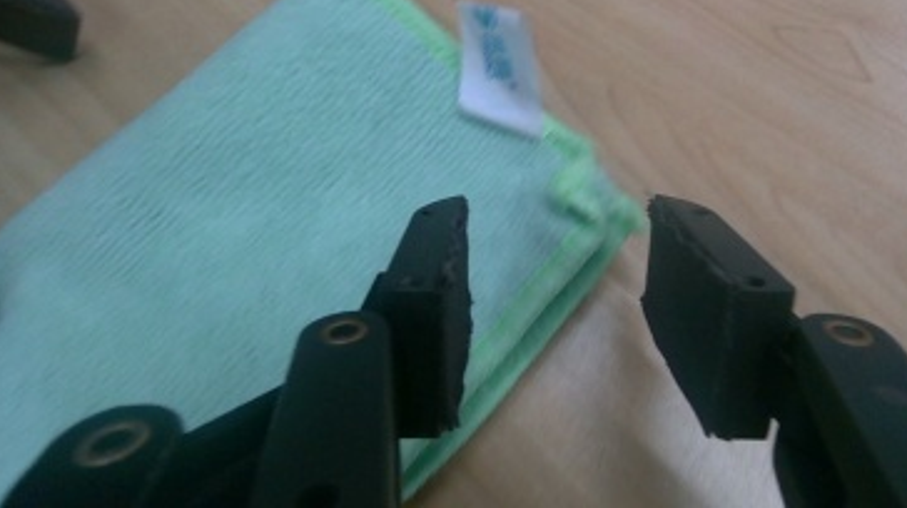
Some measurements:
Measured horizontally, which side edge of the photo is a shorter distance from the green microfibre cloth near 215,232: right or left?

left

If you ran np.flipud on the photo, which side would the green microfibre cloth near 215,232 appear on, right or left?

left

